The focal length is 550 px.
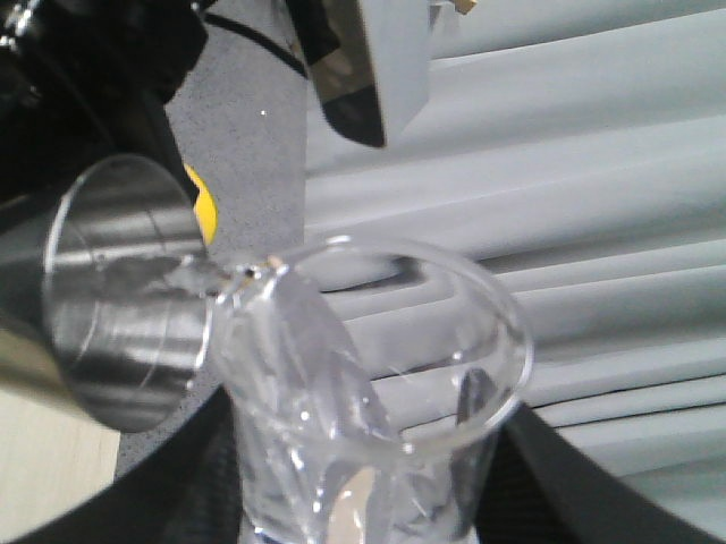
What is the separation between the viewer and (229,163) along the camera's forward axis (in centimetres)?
58.2

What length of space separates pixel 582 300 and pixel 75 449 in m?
0.49

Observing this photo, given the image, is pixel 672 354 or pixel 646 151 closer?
pixel 672 354

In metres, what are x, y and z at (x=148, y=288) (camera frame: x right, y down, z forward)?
(-0.045, 0.006, 0.115)

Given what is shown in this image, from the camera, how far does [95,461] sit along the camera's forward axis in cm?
32.6

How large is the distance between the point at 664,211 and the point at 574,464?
0.65m

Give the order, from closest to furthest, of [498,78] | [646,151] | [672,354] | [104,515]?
1. [104,515]
2. [672,354]
3. [646,151]
4. [498,78]

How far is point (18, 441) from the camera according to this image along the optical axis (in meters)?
0.28

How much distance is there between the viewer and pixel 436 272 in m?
0.16

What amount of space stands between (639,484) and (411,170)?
469 millimetres

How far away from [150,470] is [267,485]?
16mm

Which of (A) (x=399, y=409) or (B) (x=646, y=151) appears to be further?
(B) (x=646, y=151)

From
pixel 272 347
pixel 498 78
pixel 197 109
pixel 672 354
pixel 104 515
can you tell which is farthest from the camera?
pixel 498 78

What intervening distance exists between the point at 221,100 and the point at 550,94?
42.6 cm

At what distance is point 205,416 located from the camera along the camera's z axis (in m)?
0.09

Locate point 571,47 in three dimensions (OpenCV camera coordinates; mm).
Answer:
(266, -279, 732)

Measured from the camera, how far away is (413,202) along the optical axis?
29.89 inches

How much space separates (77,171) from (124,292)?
0.086 feet

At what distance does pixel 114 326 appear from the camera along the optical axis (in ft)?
0.35

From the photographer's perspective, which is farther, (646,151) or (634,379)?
(646,151)

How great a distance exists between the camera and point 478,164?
0.77 m

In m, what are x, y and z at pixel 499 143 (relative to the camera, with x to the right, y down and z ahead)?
(0.183, -0.161, 0.769)

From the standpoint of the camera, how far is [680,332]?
1.969ft
